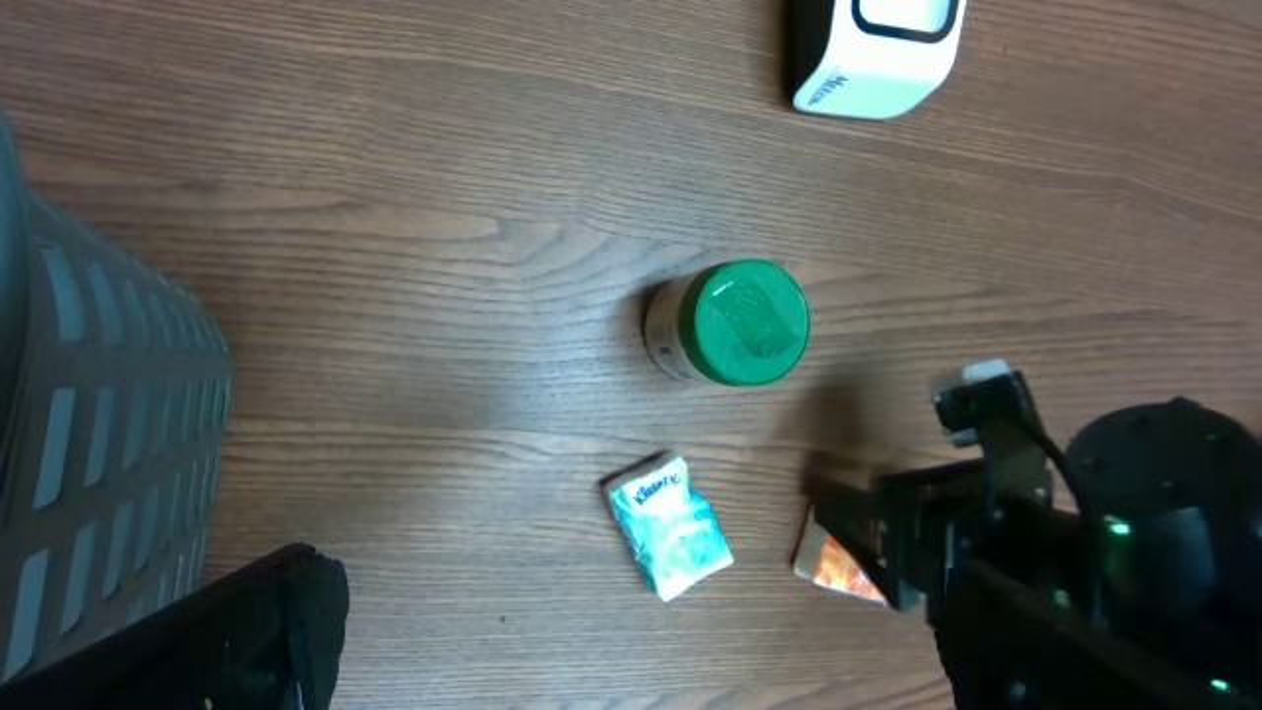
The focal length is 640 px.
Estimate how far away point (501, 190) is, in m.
0.376
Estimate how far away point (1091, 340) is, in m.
0.500
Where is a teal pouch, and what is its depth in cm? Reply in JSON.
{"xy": [663, 513], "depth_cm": 36.9}
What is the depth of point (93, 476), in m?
0.163
